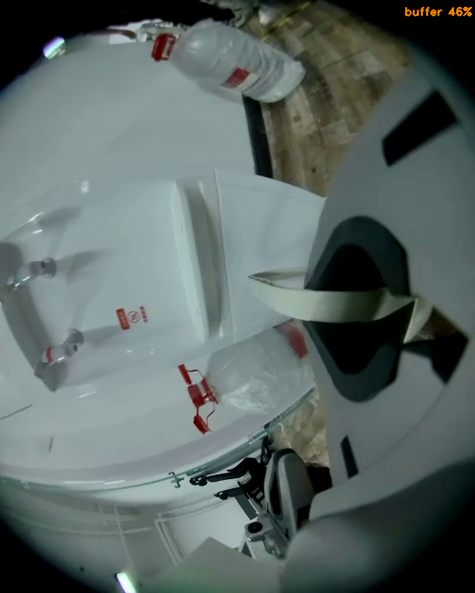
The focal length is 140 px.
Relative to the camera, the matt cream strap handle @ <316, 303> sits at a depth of 3.4 inches.
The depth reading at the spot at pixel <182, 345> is 8.6 inches.
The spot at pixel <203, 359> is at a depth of 14.8 inches.
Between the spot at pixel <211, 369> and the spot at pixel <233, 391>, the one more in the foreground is the spot at pixel <233, 391>.
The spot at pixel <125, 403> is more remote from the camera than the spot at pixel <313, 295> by 12.5 inches.
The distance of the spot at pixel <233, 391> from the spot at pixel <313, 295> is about 10.5 inches.
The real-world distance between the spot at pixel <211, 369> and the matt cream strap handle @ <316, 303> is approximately 13.1 inches.
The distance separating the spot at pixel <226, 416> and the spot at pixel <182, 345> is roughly 18.7 inches.
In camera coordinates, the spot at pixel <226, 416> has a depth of 18.8 inches.
